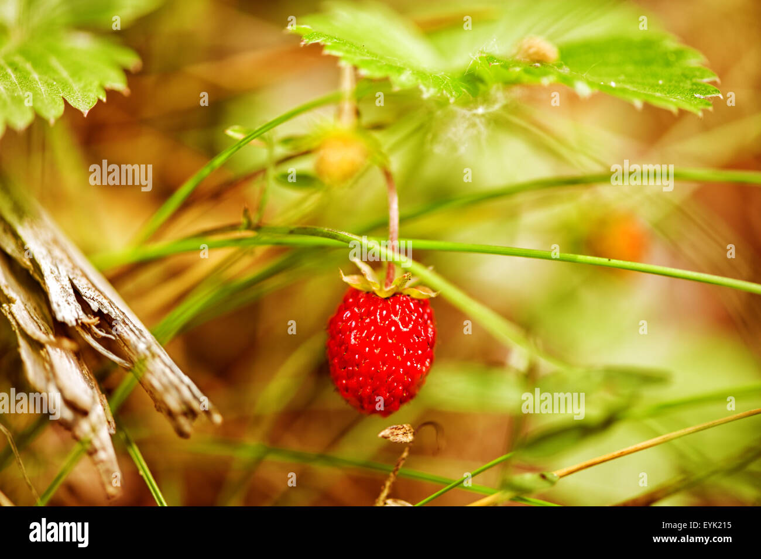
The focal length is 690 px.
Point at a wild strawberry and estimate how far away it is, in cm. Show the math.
Position in the image: (380, 343)
Endpoints: (373, 413), (398, 277)
Size in pixels = sqrt((398 - 373)^2 + (413 - 277)^2) = 138 px
Physical size: about 1.5 cm
Distance = focal length * physical size / size in pixels = 690 * 1.5 / 138 = 7.5 cm
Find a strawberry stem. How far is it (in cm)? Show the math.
Position in the image: (391, 221)
Endpoints: (387, 167), (390, 285)
Size in pixels = sqrt((390 - 387)^2 + (285 - 167)^2) = 118 px
Physical size: about 1.3 cm
Distance = focal length * physical size / size in pixels = 690 * 1.3 / 118 = 7.6 cm
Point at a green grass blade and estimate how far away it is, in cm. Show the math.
Position in the image: (335, 462)
Endpoints: (192, 446), (555, 504)
Size in pixels = sqrt((555 - 192)^2 + (504 - 446)^2) = 368 px
Physical size: about 4.9 cm
Distance = focal length * physical size / size in pixels = 690 * 4.9 / 368 = 9.2 cm
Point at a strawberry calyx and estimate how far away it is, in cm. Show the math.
Position in the image: (380, 287)
Endpoints: (339, 271), (436, 294)
Size in pixels = sqrt((436 - 339)^2 + (294 - 271)^2) = 100 px
Physical size: about 1.1 cm
Distance = focal length * physical size / size in pixels = 690 * 1.1 / 100 = 7.6 cm
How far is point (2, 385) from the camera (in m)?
0.087
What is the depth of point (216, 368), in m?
0.122
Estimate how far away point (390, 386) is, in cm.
7.3
